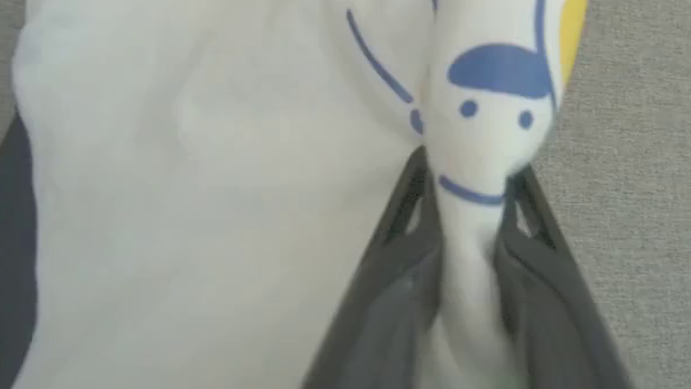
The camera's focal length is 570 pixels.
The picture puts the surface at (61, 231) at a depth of 17.3 cm.
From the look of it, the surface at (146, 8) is 16.7 cm from the camera.
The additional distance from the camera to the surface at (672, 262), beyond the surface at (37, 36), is 3.2 cm.
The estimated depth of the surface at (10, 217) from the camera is 18.1 cm.
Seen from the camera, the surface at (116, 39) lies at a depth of 17.0 cm.
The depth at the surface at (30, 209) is 18.0 cm.
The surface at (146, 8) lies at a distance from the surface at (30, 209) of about 6.7 cm.
